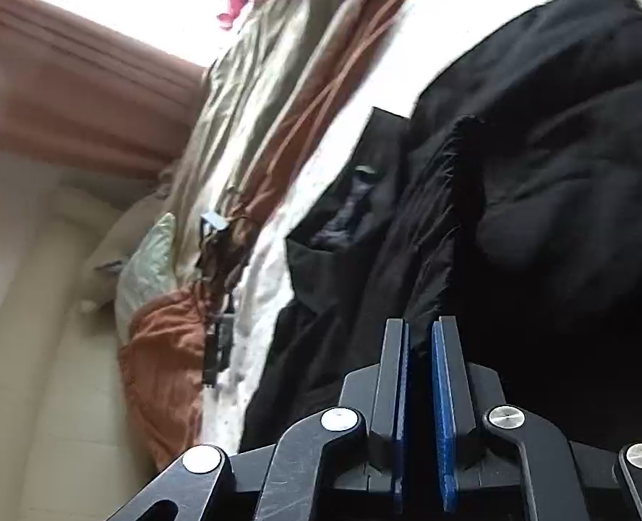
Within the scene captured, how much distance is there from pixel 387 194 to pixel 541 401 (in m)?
0.208

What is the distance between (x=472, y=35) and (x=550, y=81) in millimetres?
188

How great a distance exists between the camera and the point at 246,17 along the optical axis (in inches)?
49.20

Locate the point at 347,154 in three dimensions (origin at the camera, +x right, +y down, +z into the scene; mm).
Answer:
(28, -117, 485)

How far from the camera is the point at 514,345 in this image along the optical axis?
15.1cm

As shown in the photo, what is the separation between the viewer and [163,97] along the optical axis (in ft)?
4.450

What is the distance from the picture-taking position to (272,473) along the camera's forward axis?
7.0cm

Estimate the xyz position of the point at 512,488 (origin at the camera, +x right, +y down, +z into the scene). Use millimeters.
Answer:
(30, 39, 63)

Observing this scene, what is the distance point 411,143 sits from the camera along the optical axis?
1.051 feet

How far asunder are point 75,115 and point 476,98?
1.561m

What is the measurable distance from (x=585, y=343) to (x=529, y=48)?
161mm

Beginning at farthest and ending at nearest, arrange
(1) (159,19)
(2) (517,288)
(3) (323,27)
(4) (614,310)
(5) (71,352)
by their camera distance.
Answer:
(1) (159,19), (5) (71,352), (3) (323,27), (2) (517,288), (4) (614,310)

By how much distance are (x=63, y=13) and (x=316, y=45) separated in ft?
3.461

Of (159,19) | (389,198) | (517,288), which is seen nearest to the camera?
(517,288)

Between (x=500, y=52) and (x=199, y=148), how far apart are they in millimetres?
1032

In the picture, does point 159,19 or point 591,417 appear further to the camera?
point 159,19

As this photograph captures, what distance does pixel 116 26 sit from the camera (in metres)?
1.203

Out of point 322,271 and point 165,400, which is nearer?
point 322,271

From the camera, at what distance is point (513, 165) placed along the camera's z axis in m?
0.183

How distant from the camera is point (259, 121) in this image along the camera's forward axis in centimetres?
77.2

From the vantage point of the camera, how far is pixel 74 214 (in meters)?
1.573

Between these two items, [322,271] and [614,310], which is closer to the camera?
[614,310]

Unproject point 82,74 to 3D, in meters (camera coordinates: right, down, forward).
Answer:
(-0.842, -0.585, 1.268)
